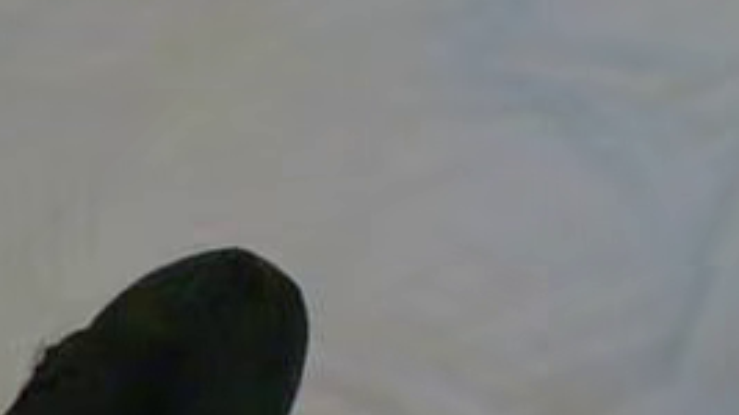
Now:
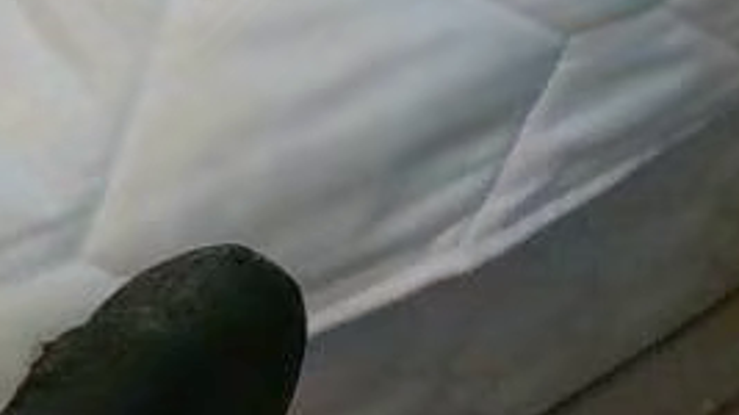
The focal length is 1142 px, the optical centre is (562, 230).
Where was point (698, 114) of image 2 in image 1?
out of view
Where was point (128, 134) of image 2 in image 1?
out of view
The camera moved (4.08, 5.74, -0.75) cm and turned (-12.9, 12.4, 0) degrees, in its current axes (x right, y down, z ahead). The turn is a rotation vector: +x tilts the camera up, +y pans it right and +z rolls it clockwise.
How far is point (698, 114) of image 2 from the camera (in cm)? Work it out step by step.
Match in image 1: out of view, so can't triangulate
Depth by eye ≈ 37.9 cm
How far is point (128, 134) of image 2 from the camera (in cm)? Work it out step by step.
Match in image 1: out of view, so can't triangulate
Depth by eye ≈ 30.1 cm
